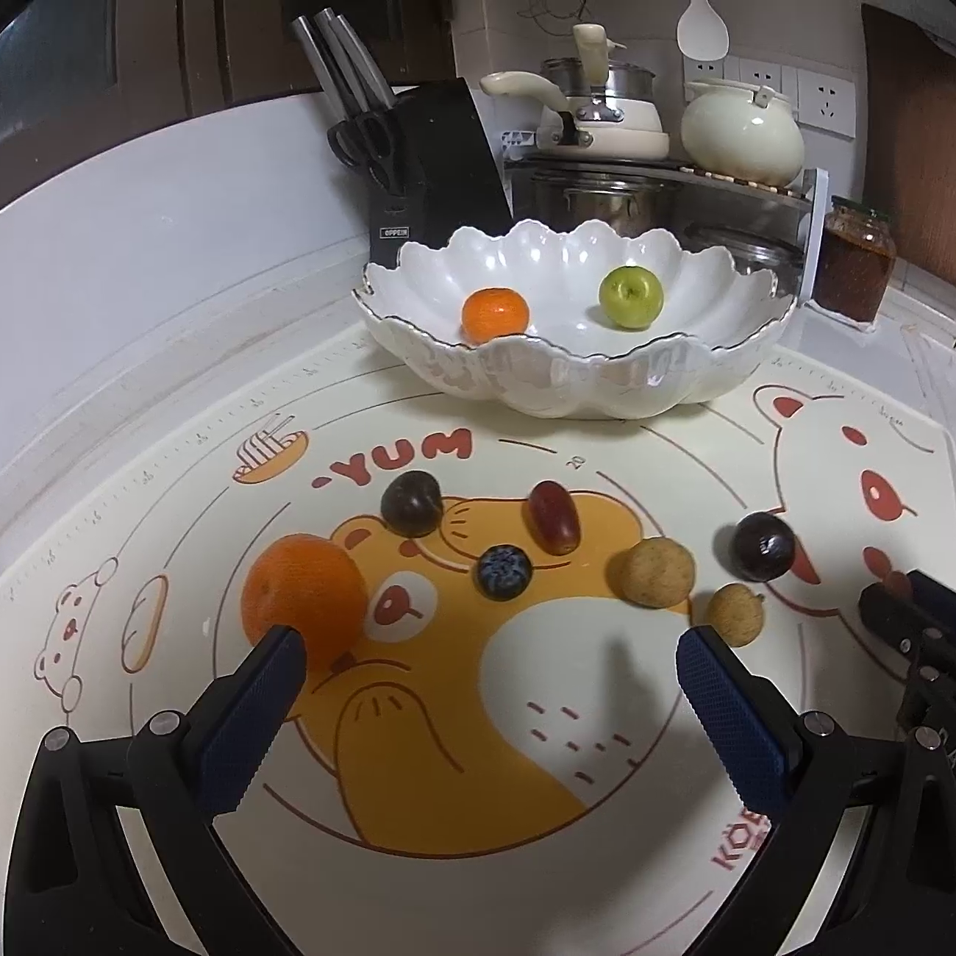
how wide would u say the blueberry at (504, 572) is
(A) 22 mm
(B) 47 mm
(A) 22 mm
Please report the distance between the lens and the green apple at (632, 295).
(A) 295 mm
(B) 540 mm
(A) 295 mm
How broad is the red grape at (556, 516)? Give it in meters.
0.019 m.
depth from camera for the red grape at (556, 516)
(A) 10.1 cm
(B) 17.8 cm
(B) 17.8 cm
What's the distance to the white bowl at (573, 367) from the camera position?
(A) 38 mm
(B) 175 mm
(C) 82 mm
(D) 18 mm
(B) 175 mm
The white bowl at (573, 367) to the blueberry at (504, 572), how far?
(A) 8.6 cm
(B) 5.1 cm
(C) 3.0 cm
(A) 8.6 cm
